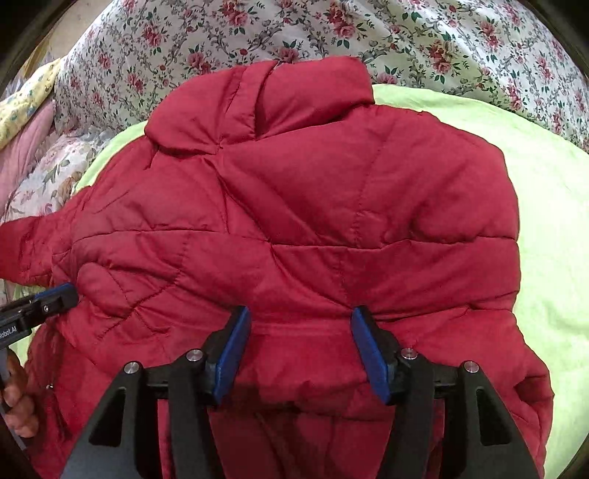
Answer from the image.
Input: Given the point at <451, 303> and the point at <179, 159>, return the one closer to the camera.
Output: The point at <451, 303>
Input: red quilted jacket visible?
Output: Yes
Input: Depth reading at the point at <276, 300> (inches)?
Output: 4.5 in
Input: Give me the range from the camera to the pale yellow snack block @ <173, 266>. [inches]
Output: Not in frame
